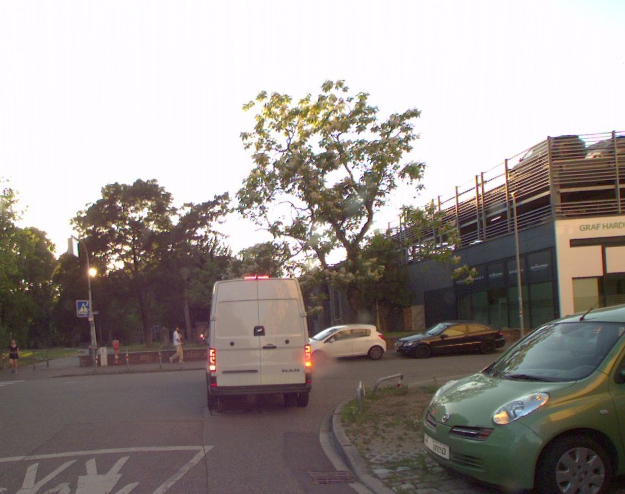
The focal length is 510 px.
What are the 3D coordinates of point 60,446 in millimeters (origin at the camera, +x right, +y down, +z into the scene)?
(-3588, 2774, 6430)

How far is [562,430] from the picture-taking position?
4.65 meters

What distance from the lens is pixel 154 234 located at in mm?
39855

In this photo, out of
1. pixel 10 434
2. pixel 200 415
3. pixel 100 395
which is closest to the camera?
pixel 10 434

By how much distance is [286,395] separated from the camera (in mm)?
10543

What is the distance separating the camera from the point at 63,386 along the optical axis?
50.9ft

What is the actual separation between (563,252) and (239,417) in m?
23.1

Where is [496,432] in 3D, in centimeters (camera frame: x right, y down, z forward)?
(148, 154, 454)

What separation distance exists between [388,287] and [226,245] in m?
31.3

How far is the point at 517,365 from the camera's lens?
5463mm

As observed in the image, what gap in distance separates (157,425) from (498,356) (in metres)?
5.24

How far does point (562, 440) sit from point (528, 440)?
9.7 inches

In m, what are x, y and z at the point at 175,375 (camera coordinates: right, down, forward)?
(-4.96, 4.50, 17.55)

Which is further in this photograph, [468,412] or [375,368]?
[375,368]

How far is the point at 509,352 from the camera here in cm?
597

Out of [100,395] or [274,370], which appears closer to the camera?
[274,370]

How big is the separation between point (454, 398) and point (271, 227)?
19.0 meters

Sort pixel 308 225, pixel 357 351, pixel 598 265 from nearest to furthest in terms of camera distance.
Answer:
pixel 357 351 < pixel 308 225 < pixel 598 265

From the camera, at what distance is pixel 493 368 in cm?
586

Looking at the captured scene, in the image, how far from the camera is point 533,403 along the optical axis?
4607 millimetres

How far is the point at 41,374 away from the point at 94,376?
459 centimetres

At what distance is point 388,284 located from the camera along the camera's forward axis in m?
38.4
